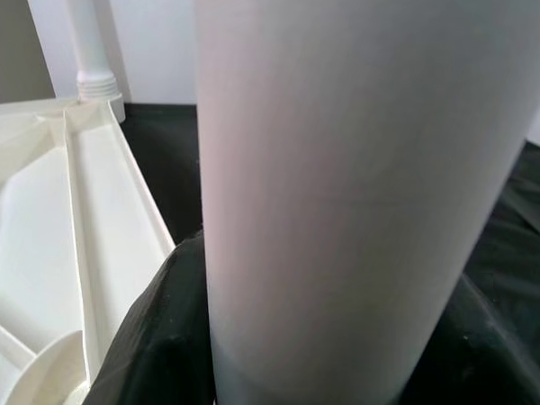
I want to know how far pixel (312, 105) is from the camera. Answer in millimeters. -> The camera is 43 millimeters from pixel (312, 105).
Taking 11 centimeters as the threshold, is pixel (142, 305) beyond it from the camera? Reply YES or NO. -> NO
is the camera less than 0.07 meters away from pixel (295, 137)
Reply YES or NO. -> YES
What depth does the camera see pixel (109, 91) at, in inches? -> That's 18.6 inches.
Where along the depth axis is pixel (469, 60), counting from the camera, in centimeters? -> I'd say 4.1 centimeters.
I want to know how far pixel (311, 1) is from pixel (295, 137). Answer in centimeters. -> 1.5 centimeters
